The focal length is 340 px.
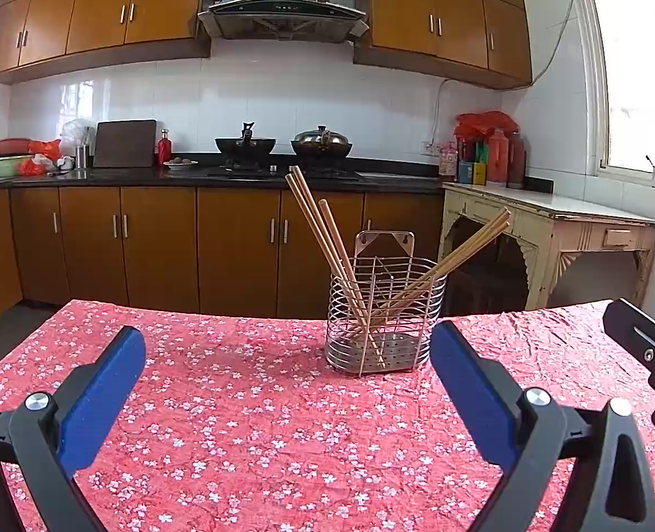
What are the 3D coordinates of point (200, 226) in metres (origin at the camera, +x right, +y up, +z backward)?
(-0.547, 0.167, -1.409)

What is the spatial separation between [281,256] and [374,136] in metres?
0.973

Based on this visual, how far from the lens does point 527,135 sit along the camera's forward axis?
5.865 feet

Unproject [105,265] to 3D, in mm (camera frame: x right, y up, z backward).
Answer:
(-1050, -23, -1393)

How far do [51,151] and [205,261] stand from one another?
1317 millimetres

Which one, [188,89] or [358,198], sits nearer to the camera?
[358,198]

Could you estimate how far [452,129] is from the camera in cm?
199.7

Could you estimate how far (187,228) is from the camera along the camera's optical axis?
55.25 inches

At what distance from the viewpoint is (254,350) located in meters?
0.439

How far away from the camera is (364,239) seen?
431mm

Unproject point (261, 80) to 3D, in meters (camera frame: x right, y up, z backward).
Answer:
(-0.359, 1.054, -1.735)

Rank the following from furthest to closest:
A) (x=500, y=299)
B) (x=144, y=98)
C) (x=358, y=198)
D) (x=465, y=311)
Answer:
(x=144, y=98), (x=358, y=198), (x=465, y=311), (x=500, y=299)

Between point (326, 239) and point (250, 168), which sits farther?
point (250, 168)

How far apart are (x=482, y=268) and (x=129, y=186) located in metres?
1.584

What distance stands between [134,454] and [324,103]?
1949 mm

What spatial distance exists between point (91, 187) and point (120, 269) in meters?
0.413

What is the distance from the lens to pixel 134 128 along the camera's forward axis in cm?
164.7

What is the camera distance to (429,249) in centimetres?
161.6

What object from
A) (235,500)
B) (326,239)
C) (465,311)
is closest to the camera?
(235,500)

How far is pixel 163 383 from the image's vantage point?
1.124 ft

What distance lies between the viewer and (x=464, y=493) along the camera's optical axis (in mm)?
234

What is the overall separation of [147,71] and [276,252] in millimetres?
1370

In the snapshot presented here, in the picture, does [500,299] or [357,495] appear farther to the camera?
[500,299]
